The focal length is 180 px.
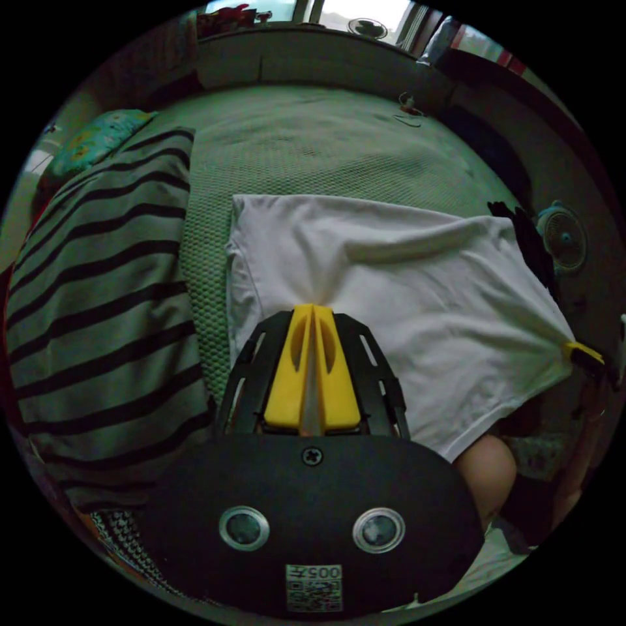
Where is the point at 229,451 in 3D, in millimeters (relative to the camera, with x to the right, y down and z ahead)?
(-27, 41, 45)

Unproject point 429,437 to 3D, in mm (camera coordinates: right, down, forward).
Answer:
(81, 85, 101)

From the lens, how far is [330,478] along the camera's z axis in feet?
0.13

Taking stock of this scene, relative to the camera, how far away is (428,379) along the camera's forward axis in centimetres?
11.8

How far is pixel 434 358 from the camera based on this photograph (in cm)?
12.1

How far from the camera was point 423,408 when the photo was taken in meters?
0.11

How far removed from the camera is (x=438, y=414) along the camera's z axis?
10.7cm

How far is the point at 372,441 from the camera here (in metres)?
0.05

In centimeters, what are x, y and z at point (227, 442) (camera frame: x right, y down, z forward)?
(-2.9, 4.0, 4.7)

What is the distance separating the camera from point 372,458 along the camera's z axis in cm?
4.5

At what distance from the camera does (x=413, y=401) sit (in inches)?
4.55

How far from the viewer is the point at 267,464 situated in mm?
43
